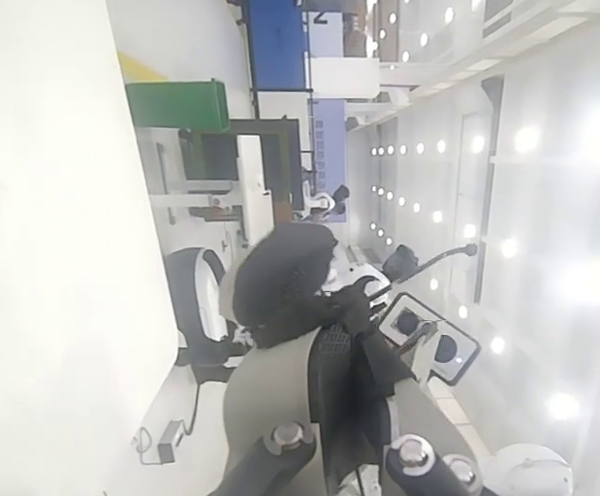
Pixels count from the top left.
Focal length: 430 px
### Does the surface at (x=507, y=26) or the surface at (x=197, y=285) sit farther from the camera?
The surface at (x=507, y=26)

### How far back from the lens is the surface at (x=93, y=253)?
1.8 feet

### I'm trying to tell which is farther from the camera, the surface at (x=461, y=48) or the surface at (x=565, y=55).
The surface at (x=461, y=48)

### For this image, determine the depth of the surface at (x=434, y=194).
23.4 feet

